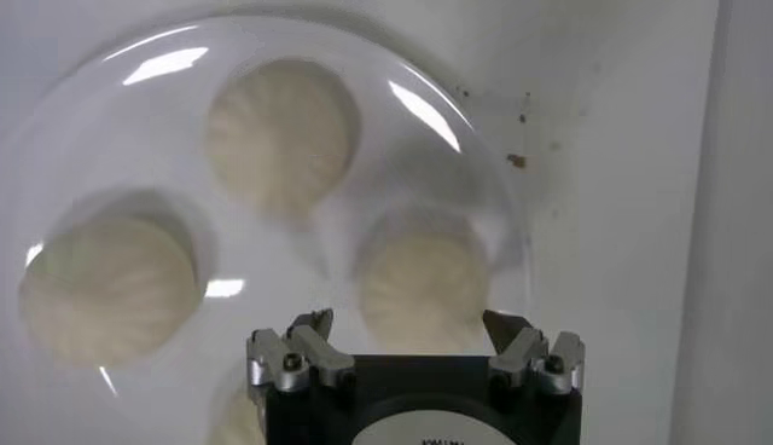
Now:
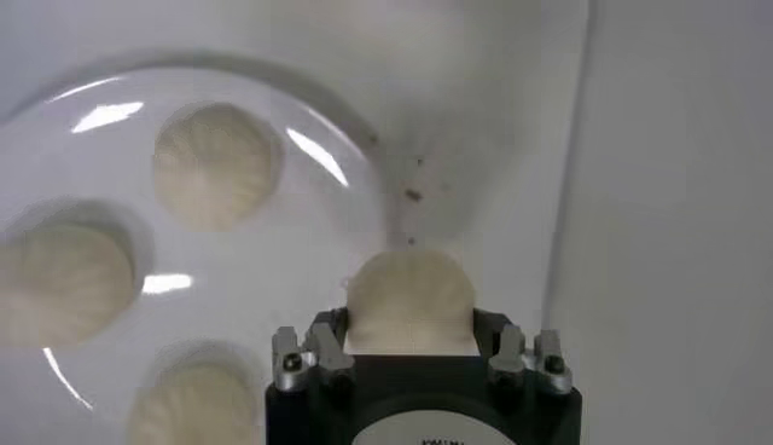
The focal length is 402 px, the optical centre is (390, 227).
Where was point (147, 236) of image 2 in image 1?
[209, 227]
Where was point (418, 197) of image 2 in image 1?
[522, 162]
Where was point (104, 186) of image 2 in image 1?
[155, 169]
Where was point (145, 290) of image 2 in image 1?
[210, 294]
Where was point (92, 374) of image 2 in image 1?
[157, 396]
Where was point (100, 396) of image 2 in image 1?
[168, 422]
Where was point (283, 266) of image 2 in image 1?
[369, 255]
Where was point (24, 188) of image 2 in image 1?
[66, 175]
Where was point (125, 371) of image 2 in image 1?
[193, 392]
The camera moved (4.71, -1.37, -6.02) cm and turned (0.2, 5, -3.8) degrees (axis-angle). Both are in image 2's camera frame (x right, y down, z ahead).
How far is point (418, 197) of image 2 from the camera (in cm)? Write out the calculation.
Same point in image 1: (522, 162)
Lens distortion: small
With the camera's turn undone = (522, 162) rotated by (-0.2, -5, 3.8) degrees = (488, 173)
Shift in x = 488 - 418 = 70 px
Pixels from centre = 488 - 390 = 98 px
Depth = (focal length × move right - pixels from centre × move ahead) / shift = (402 × 4.71 - 98 × (-6.02)) / 70 = (1893.42 - (-589.96)) / 70 = 2483.38 / 70 = 35.5 cm
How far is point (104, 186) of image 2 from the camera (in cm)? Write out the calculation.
Same point in image 1: (155, 169)
Lens distortion: small
With the camera's turn undone = (155, 169) rotated by (-0.2, -5, 3.8) degrees = (110, 150)
Shift in y = 150 - 186 = -36 px
Pixels from centre = 150 - 227 = -77 px
Depth = (focal length × move down - pixels from centre × move ahead) / shift = (402 × (-1.37) - (-77) × (-6.02)) / (-36) = (-550.74 - 463.54) / (-36) = -1014.28 / (-36) = 28.2 cm
